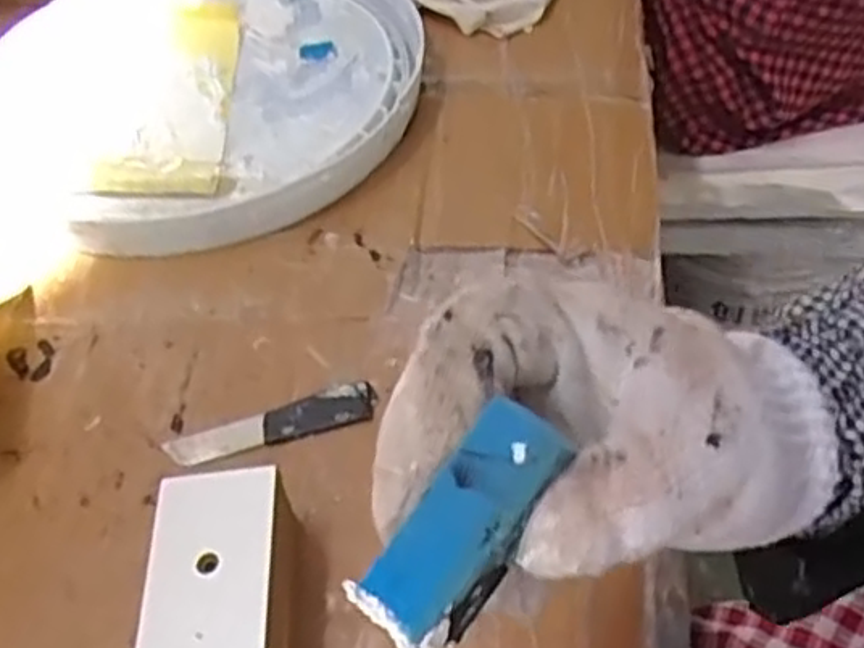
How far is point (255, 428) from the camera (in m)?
0.469
